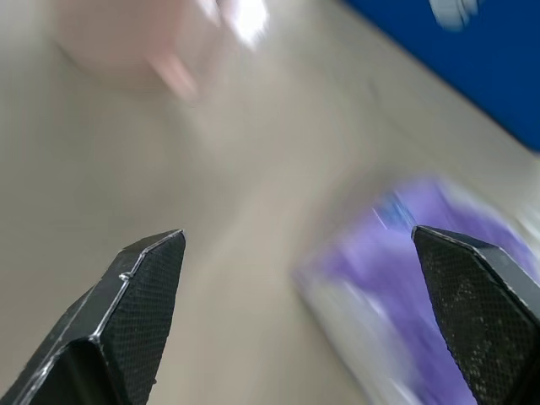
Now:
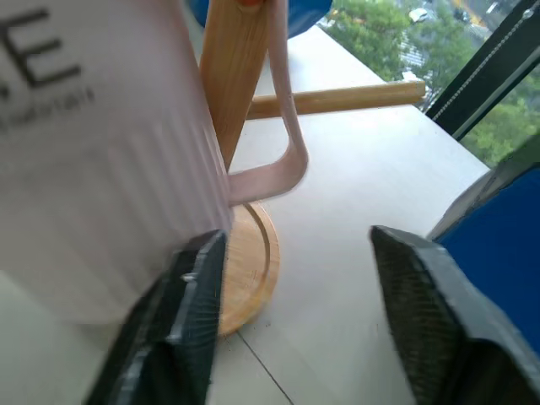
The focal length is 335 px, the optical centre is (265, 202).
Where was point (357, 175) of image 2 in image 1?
out of view
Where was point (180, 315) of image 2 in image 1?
on the gripper
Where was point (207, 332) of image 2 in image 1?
on the gripper
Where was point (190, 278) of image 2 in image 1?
on the gripper
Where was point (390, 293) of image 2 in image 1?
on the gripper
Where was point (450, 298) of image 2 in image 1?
on the gripper
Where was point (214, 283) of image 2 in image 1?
on the gripper
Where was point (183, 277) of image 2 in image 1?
on the gripper
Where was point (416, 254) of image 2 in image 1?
on the gripper
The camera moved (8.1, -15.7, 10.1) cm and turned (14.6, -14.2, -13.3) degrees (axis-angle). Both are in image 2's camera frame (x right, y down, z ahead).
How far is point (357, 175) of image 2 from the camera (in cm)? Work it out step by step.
Same point in image 1: out of view, so can't triangulate
Depth by eye ~ 33.5 cm
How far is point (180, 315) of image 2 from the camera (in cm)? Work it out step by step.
Same point in image 1: it moves with the camera, so can't triangulate
Depth by eye ~ 6.3 cm
